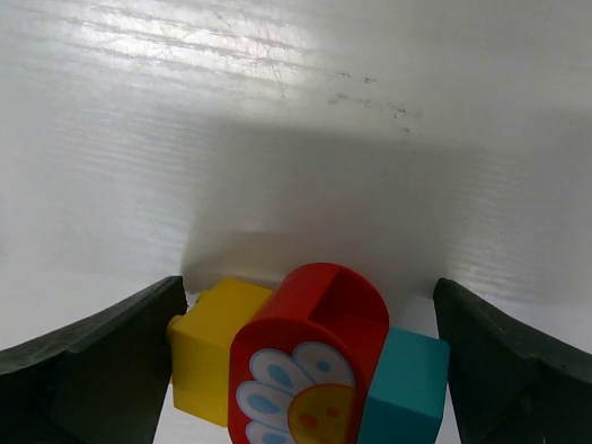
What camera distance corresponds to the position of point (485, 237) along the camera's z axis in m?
0.132

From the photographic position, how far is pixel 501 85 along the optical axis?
0.115 m

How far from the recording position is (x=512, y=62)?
0.368 feet

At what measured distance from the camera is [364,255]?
0.138 m

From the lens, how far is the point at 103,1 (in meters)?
0.117

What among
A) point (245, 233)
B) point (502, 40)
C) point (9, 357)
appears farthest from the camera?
point (245, 233)

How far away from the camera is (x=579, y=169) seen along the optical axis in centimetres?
12.1

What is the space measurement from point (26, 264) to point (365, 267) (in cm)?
11.2

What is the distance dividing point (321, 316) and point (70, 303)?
0.307 feet

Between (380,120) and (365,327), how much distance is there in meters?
0.057

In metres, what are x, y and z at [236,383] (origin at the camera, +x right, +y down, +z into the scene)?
(-0.015, 0.041, 0.114)

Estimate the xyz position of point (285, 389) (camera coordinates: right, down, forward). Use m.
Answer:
(-0.002, 0.041, 0.109)

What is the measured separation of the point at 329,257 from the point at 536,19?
86mm

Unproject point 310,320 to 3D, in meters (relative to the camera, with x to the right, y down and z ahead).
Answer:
(0.004, 0.024, 0.105)

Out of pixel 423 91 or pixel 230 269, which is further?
pixel 230 269

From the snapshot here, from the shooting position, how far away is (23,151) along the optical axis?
0.444 ft

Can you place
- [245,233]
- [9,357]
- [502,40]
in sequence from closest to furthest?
[9,357] < [502,40] < [245,233]

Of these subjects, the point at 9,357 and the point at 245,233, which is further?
the point at 245,233

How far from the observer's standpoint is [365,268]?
14.0 centimetres

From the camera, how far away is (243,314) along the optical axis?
128 millimetres

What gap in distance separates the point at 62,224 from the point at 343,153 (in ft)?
0.299

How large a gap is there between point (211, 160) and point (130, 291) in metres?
0.056

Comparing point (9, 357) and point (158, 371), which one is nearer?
point (9, 357)
